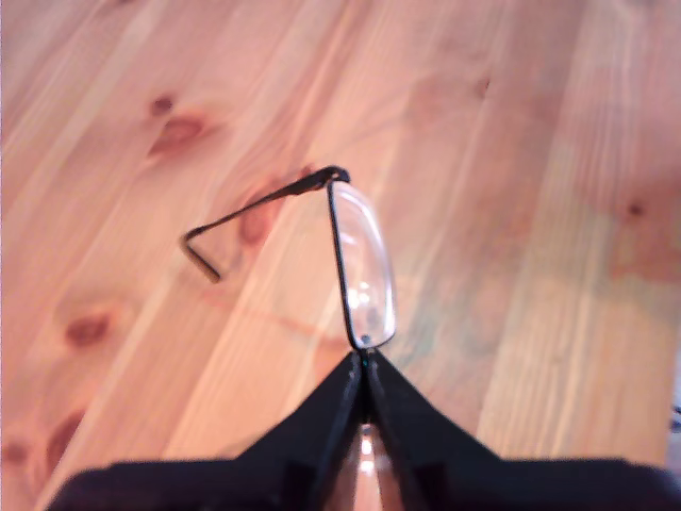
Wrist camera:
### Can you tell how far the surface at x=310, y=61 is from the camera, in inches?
That's 12.9 in.

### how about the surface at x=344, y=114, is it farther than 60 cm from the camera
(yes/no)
No.

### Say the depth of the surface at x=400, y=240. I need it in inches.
The camera is 10.9 in from the surface at x=400, y=240.

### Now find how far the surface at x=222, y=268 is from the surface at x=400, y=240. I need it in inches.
Best guess: 4.1 in.

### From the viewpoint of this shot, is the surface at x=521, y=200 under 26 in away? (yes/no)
Yes.

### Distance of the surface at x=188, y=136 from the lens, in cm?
It's roughly 30.8 cm from the lens.

